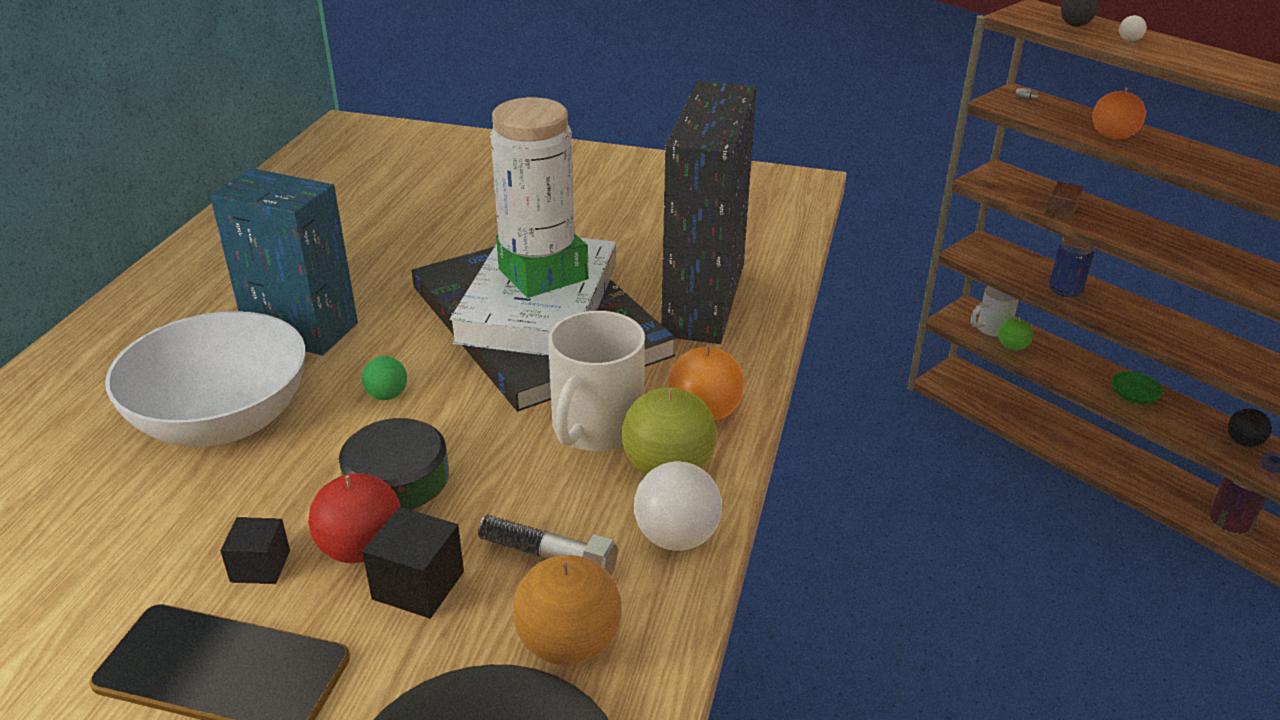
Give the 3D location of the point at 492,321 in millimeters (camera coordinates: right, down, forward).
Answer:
(-135, -35, 998)

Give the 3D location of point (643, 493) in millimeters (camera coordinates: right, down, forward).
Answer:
(3, 99, 807)

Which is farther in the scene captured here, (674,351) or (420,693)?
(674,351)

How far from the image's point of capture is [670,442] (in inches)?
33.52

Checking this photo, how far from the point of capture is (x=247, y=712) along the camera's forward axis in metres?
0.701

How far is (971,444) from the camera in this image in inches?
84.99

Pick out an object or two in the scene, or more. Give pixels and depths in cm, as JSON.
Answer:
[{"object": "ball", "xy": [384, 378], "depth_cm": 95.6}, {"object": "cube", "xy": [255, 550], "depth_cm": 78.1}]

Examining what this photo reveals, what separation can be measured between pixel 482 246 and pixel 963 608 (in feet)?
3.542

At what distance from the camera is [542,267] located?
1.021 m

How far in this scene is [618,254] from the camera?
1198mm

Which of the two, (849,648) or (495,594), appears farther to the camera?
(849,648)

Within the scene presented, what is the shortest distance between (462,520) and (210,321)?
326 mm

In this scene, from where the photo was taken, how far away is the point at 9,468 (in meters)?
0.903

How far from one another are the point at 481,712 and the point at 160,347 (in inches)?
19.05

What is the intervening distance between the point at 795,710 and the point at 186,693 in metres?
1.119

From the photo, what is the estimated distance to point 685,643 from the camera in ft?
2.491

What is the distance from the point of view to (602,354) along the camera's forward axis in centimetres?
96.3
